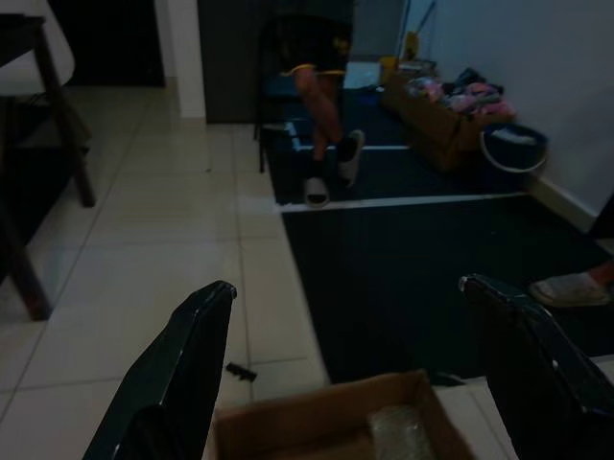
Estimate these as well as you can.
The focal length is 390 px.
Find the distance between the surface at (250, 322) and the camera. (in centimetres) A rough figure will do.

The camera is 109 centimetres from the surface at (250, 322).

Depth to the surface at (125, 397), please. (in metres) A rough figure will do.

0.07 metres.

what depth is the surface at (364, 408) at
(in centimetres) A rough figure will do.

I'd say 82 centimetres.

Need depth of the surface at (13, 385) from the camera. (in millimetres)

Roughly 898 millimetres from the viewpoint.

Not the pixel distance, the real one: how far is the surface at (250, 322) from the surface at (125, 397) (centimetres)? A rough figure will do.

Around 106 centimetres, point to point.

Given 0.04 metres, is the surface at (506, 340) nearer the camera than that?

nope

